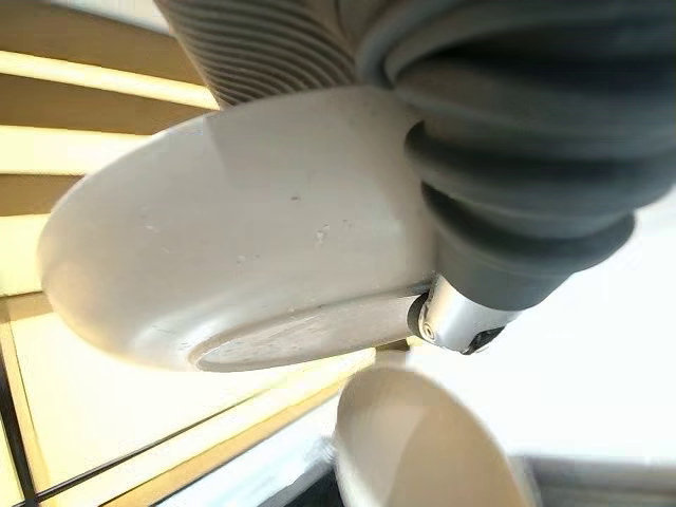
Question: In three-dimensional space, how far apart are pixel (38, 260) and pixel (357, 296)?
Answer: 0.097 meters

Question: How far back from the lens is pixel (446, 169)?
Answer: 0.062 meters

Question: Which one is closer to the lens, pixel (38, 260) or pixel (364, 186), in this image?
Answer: pixel (364, 186)

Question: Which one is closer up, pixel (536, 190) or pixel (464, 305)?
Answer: pixel (536, 190)

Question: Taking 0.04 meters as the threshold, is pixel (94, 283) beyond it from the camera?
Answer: yes

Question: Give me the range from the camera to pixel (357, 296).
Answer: 0.097 meters

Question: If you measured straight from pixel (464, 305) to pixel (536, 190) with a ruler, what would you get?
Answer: 0.063 meters

